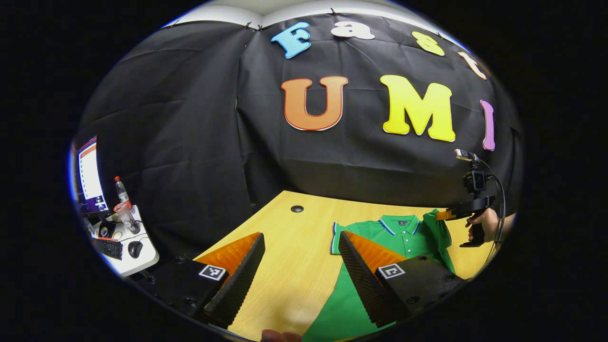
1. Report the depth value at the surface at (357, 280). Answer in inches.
around 3.2 in
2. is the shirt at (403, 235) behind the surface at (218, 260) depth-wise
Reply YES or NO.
YES
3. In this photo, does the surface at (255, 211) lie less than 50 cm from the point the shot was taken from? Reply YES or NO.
NO
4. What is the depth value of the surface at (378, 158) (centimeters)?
around 54.1 cm
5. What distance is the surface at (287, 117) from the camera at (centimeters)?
around 65.2 cm
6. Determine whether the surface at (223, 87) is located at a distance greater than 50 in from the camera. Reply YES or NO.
NO
